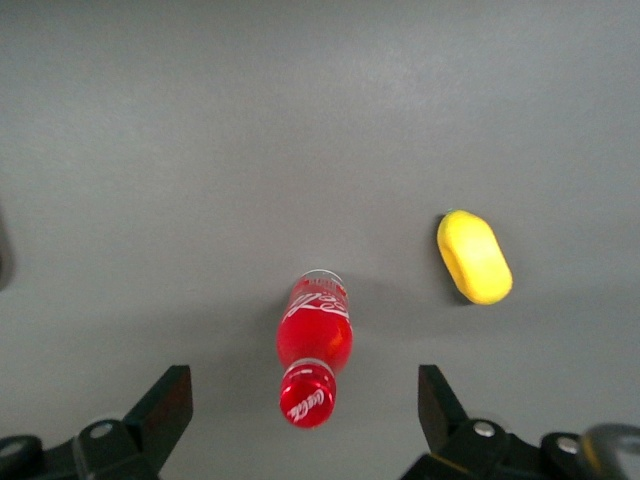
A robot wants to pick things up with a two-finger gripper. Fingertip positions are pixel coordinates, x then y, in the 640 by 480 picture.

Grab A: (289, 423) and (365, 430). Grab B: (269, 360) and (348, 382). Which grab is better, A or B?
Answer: B

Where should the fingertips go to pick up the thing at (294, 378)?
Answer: [[263, 369], [355, 375]]

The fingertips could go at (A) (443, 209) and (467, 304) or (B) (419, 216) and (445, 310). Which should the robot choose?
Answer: A

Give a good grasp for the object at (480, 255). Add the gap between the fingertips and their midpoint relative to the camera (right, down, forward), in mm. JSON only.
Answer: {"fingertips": [[436, 267], [499, 242]], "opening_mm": 60, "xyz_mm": [128, 13, 345]}

